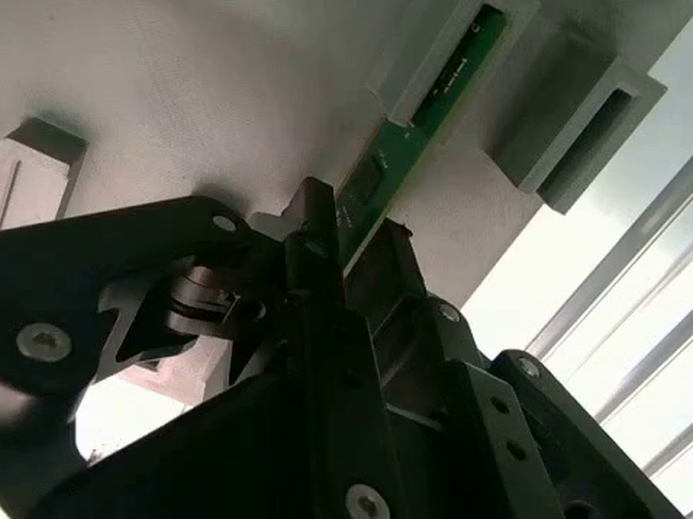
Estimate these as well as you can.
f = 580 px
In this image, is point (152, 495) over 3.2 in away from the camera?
No

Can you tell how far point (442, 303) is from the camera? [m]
It's roughly 0.131 m from the lens.

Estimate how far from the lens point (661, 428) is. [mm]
Looks like 227 mm.

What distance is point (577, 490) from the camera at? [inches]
I'd say 4.0 in.

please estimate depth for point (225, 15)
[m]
It's about 0.135 m away.

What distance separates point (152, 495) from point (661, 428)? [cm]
approx 22.1 cm

